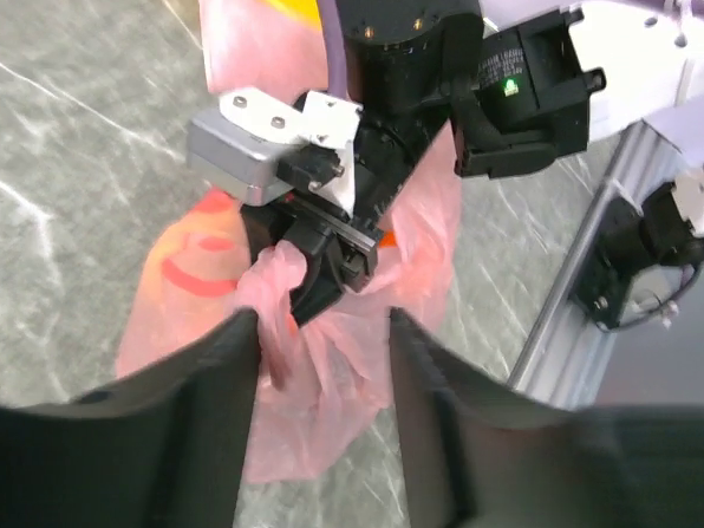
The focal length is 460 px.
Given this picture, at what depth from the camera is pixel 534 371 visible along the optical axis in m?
0.50

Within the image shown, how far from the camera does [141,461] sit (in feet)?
0.20

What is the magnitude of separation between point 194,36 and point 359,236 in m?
0.41

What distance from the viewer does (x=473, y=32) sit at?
8.28 inches

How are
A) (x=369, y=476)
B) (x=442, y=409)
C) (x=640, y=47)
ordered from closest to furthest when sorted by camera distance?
(x=442, y=409)
(x=640, y=47)
(x=369, y=476)

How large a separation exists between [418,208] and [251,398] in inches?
10.16

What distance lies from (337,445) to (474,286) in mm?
246

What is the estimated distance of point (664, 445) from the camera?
3.2cm

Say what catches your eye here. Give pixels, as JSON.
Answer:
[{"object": "bag", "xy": [317, 399]}]

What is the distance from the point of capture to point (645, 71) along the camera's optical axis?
23.7cm

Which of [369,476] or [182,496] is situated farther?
[369,476]

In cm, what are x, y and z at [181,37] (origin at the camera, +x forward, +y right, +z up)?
(50.5, -19.0, 25.2)

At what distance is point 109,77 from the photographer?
45.8 centimetres

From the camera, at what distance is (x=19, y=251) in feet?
1.23

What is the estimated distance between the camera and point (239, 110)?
0.18 meters

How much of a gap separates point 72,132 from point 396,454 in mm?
424

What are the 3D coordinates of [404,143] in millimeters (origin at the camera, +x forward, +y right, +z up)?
(262, 30, 68)

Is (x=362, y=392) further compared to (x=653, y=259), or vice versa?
(x=653, y=259)
